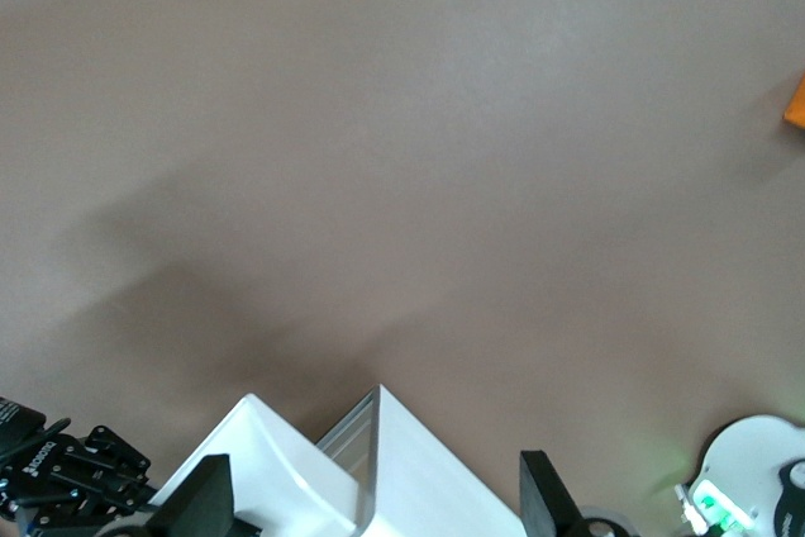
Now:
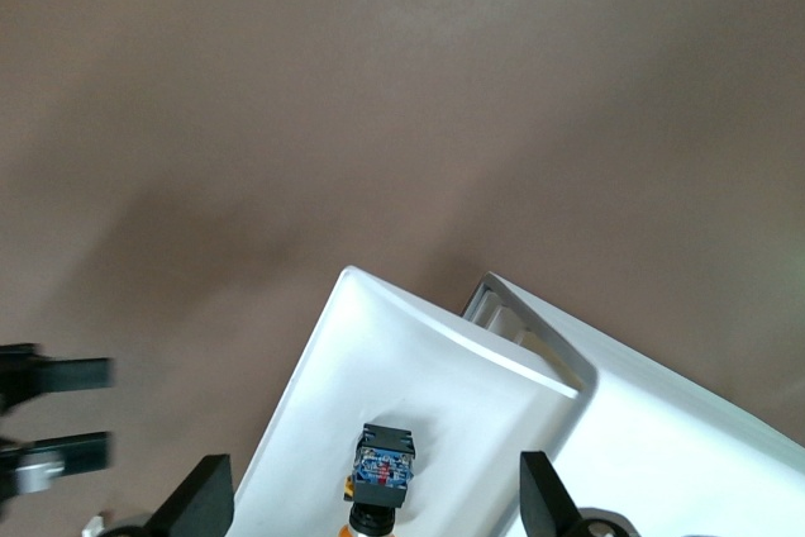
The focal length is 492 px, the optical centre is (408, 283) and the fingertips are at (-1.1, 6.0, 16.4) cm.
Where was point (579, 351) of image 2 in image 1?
[377, 491]
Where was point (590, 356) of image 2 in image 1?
[380, 499]
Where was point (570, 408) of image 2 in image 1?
out of view
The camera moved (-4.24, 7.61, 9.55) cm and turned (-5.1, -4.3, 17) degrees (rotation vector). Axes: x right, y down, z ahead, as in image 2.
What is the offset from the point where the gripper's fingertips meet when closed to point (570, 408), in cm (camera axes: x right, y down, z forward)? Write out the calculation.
In image 1: out of view, so can't triangulate
Depth ≈ 23.4 cm
Right of the camera = (x − centre x) × depth / focal length = (570 − 408) × 23.4 / 492 = 7.7 cm
Down from the camera = (y − centre y) × depth / focal length = (408 − 283) × 23.4 / 492 = 5.9 cm
From the fingertips = (right, down, depth) − fingertips = (7.7, 5.9, 23.4) − (-1.1, 6.0, 16.4) = (8.8, -0.1, 7.0) cm
Between the fingers? no
